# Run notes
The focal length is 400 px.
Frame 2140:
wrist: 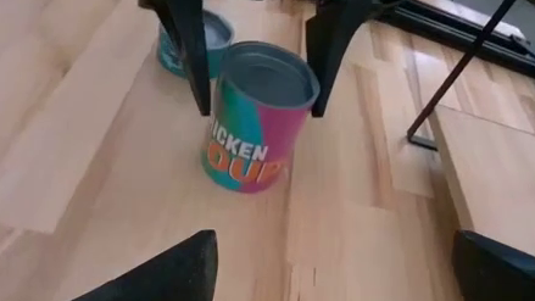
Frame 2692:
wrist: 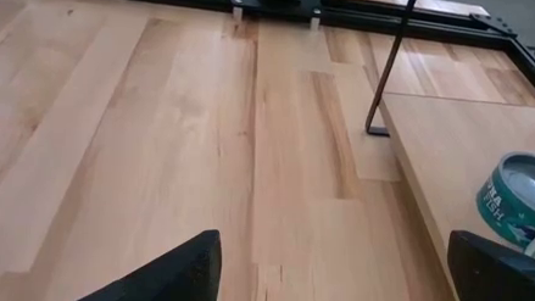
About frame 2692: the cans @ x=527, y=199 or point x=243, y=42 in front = The cans @ x=527, y=199.
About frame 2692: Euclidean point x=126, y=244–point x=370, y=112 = 24.9 cm.
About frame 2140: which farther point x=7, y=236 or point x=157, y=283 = Point x=7, y=236.
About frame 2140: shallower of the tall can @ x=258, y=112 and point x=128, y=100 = The tall can @ x=258, y=112.
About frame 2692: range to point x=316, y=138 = 38.5 cm.
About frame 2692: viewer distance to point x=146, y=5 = 54.9 cm.
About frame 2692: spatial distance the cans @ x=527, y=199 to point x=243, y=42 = 37.0 cm.
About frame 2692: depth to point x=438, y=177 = 29.3 cm.
